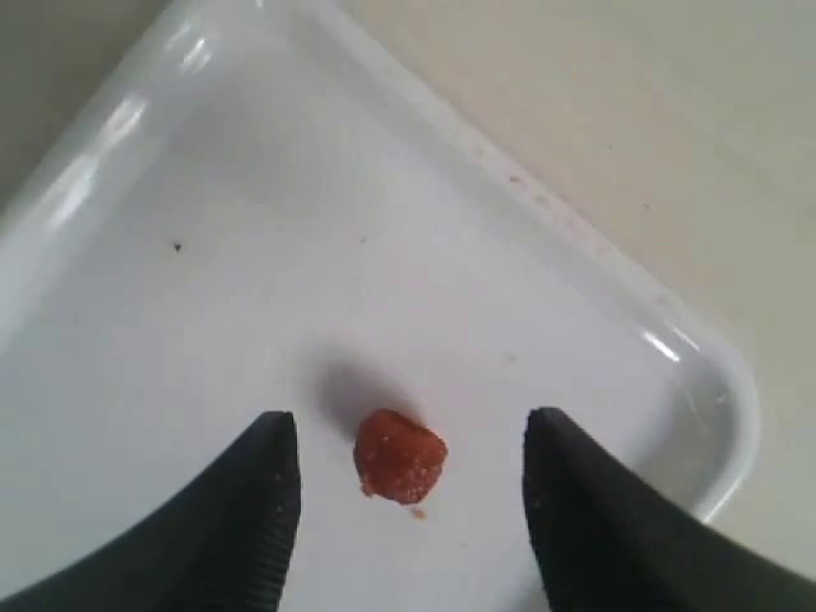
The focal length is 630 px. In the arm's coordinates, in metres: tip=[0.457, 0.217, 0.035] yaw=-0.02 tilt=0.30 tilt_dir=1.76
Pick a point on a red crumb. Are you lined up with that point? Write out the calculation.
Red crumb: at (400, 455)
Where the gripper would land: (421, 387)
Error right in the picture ~ -0.004 m
Error up in the picture ~ -0.013 m
Picture right, in the arm's axes = (cos(yaw), sin(yaw)) = (cos(-0.02), sin(-0.02)) = (1.000, -0.020)
Picture up, in the arm's axes = (-sin(yaw), cos(yaw)) = (0.020, 1.000)
Move = error right * picture right + error up * picture up = -0.004 * (1.000, -0.020) + (-0.013) * (0.020, 1.000) = (-0.004, -0.013) m
New position = tip + move = (0.457, 0.217) + (-0.004, -0.013) = (0.453, 0.204) m
Length of the move = sqrt((-0.004)**2 + (-0.013)**2) = 0.014 m
Lined up (within 0.02 m)? 0.014 < 0.02, so yes
